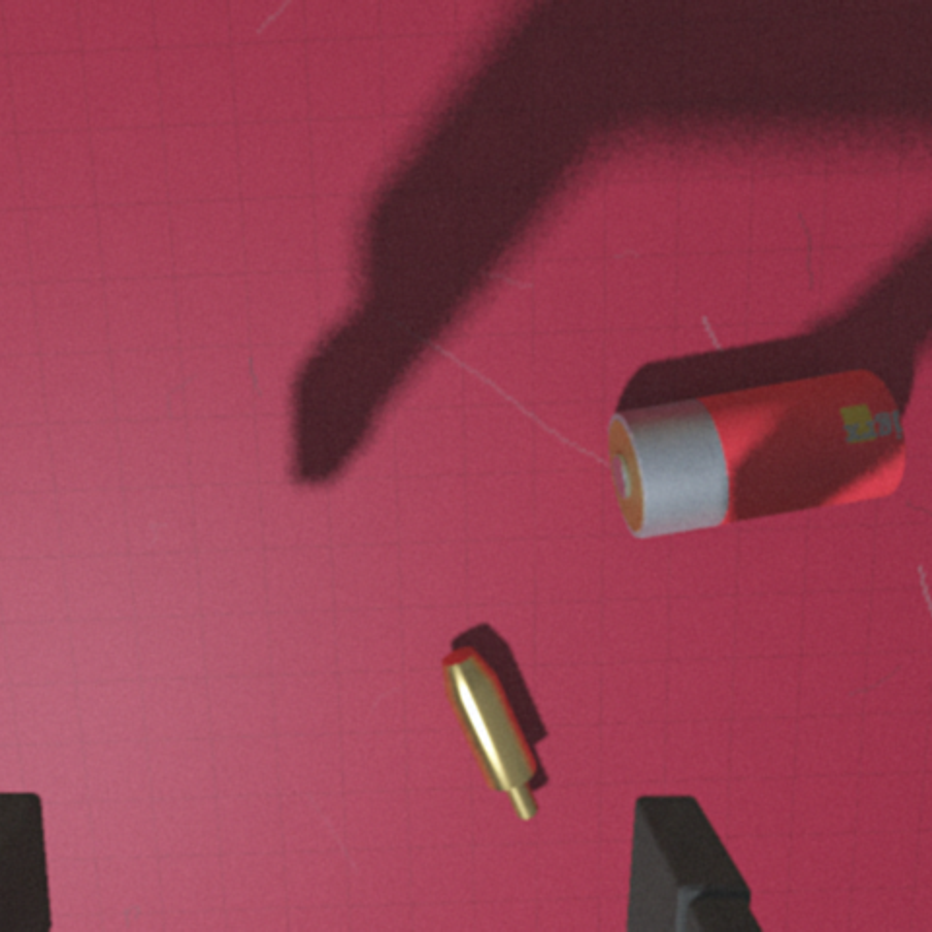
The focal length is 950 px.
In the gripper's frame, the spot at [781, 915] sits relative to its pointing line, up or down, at 7.3 cm down.
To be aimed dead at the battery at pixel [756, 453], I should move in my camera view up.
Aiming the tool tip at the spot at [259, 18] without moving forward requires 1.8 cm to the left and 12.9 cm up.
